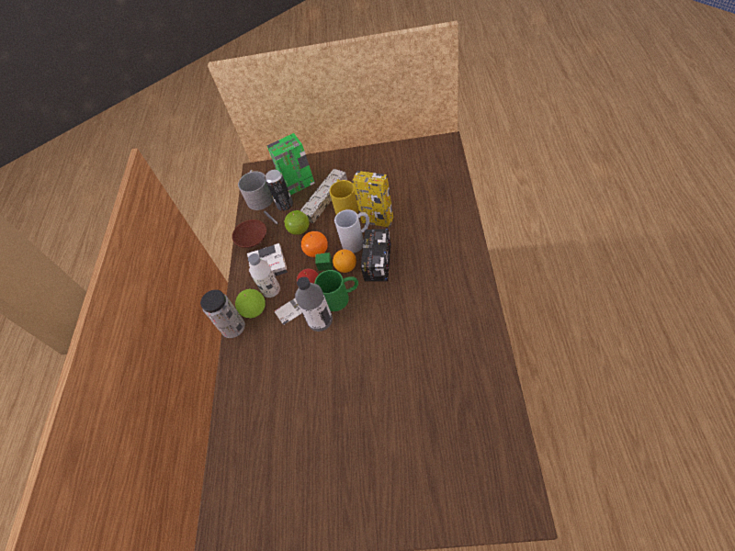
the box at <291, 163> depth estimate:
154cm.
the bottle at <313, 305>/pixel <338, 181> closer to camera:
The bottle at <313, 305>.
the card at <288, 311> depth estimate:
137cm.
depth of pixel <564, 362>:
205cm.
